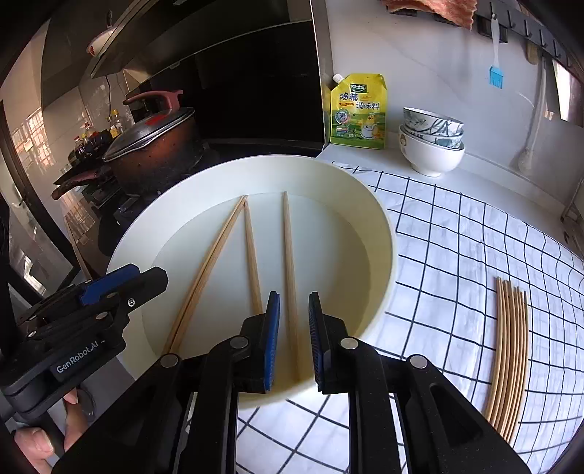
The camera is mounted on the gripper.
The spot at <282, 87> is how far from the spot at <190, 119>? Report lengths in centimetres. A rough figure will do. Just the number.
21
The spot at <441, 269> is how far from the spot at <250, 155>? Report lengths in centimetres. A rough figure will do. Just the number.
45
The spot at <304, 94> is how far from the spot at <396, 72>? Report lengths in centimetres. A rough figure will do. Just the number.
20
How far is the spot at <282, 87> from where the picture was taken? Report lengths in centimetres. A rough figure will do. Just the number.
39
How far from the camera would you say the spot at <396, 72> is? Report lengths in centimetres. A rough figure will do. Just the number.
32
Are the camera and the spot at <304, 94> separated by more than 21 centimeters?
Yes
